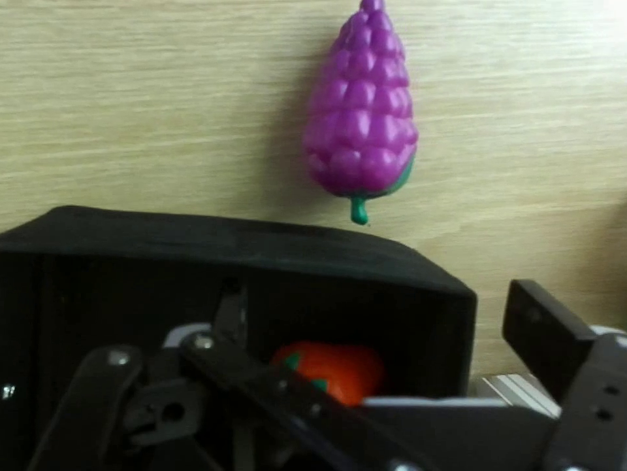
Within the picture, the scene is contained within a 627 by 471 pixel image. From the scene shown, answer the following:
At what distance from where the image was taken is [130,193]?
8.23 inches

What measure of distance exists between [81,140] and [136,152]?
0.023m

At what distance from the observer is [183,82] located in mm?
203

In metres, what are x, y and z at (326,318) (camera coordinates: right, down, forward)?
(0.006, 0.039, 0.227)

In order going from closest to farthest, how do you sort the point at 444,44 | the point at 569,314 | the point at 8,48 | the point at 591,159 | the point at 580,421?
the point at 580,421, the point at 569,314, the point at 8,48, the point at 444,44, the point at 591,159

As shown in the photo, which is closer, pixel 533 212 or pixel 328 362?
pixel 328 362

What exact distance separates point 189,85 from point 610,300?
0.240m

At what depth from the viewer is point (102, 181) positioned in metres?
0.206

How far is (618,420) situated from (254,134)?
0.552 feet

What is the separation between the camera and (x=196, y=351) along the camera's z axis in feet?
0.360

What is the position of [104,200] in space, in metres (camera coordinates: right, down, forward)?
(-0.093, -0.016, 0.208)

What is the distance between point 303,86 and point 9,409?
0.580 ft

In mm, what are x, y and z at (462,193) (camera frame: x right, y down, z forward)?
(71, -20, 234)

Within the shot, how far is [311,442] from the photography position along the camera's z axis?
0.078m

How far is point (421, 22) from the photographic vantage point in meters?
0.213

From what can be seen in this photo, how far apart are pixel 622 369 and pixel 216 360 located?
8.5cm

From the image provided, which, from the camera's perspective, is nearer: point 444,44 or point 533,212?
point 444,44

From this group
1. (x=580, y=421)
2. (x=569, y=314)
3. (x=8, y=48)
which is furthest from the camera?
(x=8, y=48)

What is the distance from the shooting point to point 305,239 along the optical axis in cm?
19.2

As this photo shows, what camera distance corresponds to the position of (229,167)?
0.702ft

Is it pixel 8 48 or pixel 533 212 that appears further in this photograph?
pixel 533 212

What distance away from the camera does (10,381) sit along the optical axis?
17.7 centimetres

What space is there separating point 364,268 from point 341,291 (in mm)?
71
